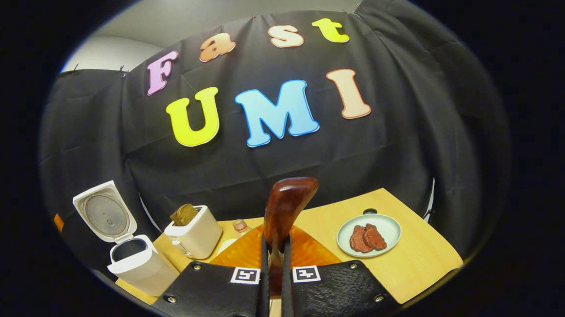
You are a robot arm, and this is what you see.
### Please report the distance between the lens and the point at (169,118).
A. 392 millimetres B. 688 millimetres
B.

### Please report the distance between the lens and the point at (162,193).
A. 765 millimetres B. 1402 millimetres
A.

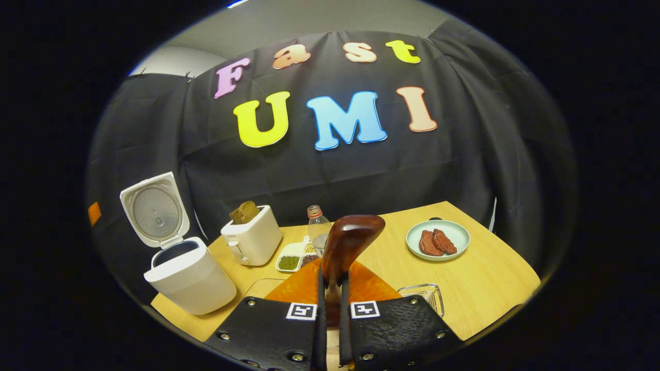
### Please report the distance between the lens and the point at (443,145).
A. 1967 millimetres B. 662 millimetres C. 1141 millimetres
B.

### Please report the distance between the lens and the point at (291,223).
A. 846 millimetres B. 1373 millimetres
A.

